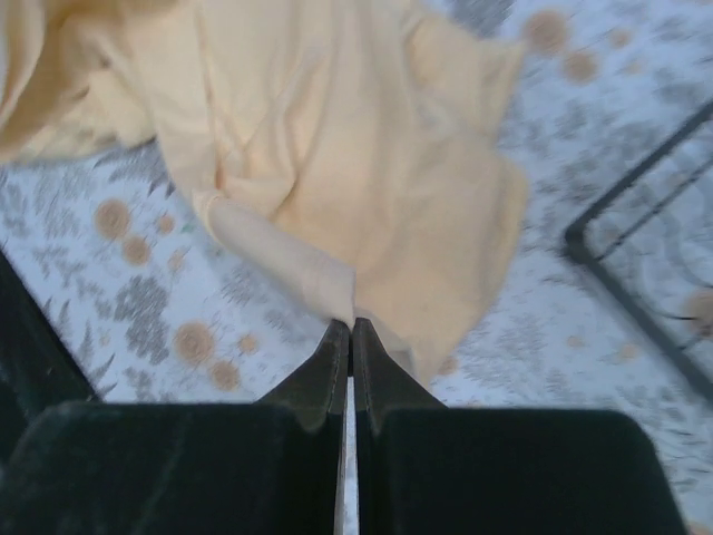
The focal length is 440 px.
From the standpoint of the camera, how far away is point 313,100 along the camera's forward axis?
0.38 m

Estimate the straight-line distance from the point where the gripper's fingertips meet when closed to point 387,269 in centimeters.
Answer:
23.0

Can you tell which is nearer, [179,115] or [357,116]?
[357,116]

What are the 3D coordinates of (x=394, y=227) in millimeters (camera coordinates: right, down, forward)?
(31, -37, 363)

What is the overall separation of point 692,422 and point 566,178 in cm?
21.7

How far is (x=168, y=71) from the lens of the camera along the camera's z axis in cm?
39.4

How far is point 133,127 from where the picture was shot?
397mm

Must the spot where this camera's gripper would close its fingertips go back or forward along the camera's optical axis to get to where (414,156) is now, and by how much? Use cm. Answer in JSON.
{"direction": "forward", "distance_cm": 19.1}

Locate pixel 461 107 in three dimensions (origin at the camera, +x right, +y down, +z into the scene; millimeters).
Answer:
(83, -131, 346)

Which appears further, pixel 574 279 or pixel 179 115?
pixel 179 115

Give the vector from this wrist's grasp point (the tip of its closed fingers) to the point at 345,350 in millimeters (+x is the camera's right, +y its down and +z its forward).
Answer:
(-1, 1, -38)

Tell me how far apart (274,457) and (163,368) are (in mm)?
422

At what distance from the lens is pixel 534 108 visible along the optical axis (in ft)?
1.20

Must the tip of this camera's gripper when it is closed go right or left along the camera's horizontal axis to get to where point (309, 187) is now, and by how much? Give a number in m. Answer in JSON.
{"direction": "left", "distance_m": 0.040}

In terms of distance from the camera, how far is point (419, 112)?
342mm

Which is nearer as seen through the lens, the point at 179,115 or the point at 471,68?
the point at 471,68

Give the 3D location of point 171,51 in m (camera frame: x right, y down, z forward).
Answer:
(-0.169, -0.200, 0.393)

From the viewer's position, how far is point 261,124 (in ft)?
1.29

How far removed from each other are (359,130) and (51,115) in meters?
0.29

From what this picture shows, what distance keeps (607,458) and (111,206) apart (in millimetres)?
474

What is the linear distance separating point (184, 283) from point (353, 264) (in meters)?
0.16

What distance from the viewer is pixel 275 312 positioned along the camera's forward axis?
0.39 meters

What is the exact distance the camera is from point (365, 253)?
0.37 metres

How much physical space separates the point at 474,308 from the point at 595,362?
0.11m

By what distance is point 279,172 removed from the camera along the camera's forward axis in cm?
38.2
